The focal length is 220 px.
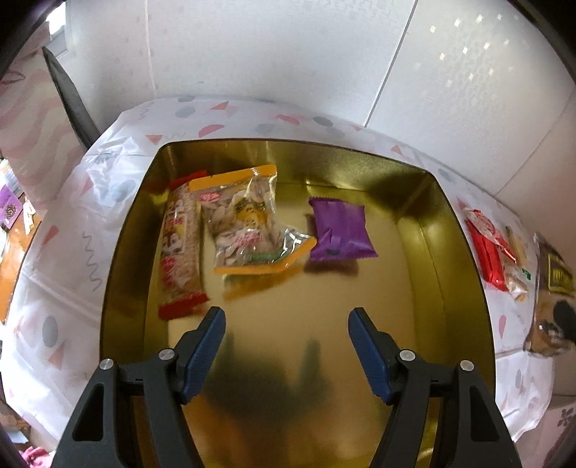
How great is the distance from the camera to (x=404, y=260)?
0.191 m

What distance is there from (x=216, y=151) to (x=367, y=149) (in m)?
0.209

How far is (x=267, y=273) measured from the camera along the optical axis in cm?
14.9

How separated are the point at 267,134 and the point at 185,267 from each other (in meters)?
0.197

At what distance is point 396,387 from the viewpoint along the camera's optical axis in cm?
6.0

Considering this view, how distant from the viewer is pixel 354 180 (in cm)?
20.8

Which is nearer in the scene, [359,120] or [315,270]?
[315,270]

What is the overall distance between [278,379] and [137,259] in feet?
0.409

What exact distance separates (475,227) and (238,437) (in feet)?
1.196

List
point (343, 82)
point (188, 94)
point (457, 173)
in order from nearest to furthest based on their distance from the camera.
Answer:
point (343, 82) → point (188, 94) → point (457, 173)

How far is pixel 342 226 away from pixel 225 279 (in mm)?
98

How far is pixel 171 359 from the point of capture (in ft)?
0.227

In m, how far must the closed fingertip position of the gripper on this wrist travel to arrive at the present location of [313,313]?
0.034

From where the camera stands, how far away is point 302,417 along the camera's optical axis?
4.68 inches

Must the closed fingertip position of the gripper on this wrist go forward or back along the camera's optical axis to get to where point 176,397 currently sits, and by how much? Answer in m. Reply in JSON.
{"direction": "back", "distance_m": 0.074}

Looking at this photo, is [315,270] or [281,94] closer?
[315,270]

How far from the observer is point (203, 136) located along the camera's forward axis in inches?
9.06

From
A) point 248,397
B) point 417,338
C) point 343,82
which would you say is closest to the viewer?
point 248,397

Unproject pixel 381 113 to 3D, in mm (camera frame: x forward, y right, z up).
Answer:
(280, 151, 218)

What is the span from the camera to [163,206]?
165 millimetres

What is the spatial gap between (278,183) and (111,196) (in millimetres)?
179

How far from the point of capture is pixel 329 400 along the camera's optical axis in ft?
0.416

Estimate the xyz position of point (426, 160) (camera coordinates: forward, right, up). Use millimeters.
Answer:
(298, 239, 154)

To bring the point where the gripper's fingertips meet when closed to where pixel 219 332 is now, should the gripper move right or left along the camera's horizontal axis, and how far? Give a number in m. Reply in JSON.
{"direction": "left", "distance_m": 0.034}

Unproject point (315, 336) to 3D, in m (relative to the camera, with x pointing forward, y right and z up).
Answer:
(0.148, 0.021, -0.061)

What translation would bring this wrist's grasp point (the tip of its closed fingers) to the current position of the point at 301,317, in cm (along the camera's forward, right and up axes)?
(2.2, 1.1, -1.3)

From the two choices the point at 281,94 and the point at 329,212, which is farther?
the point at 281,94
